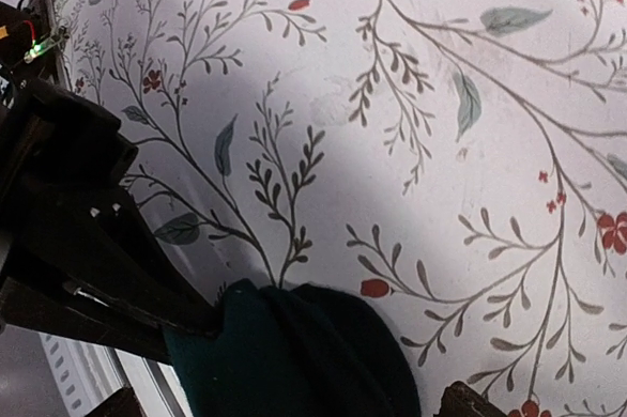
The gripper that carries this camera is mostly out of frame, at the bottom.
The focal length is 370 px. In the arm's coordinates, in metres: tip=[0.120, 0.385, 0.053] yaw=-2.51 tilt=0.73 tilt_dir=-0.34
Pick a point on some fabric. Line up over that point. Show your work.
Fabric: pixel (302, 394)
Going straight down, the gripper lands at: (312, 393)
Gap right in the picture ≈ -0.003 m
Gap up in the picture ≈ 0.000 m
Picture right, in the arm's axes = (cos(yaw), sin(yaw)) = (cos(-2.51), sin(-2.51)) = (-0.807, -0.590)
Picture up, in the arm's axes = (-sin(yaw), cos(yaw)) = (0.590, -0.807)
Move = gap right × picture right + gap up × picture up = -0.003 × (-0.807, -0.590) + 0.000 × (0.590, -0.807) = (0.002, 0.002) m
New position = tip + move = (0.120, 0.385) + (0.002, 0.002) = (0.122, 0.387) m
Length of the move = √(0.002² + 0.002²) = 0.003 m
Lined up already (within 0.02 m)? 0.003 < 0.02, so yes
